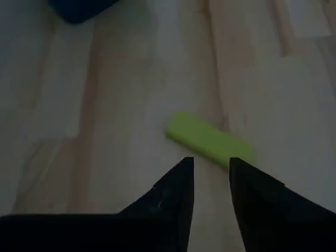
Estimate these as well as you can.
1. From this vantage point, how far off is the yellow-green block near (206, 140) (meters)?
Approximately 0.191 m.
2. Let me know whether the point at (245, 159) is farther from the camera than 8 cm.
yes
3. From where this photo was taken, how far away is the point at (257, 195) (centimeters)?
Close to 6.8 cm.
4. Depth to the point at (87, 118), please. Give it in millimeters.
That's 228 mm.
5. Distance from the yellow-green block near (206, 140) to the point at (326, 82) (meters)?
About 0.142 m apart.
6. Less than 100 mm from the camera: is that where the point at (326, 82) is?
no
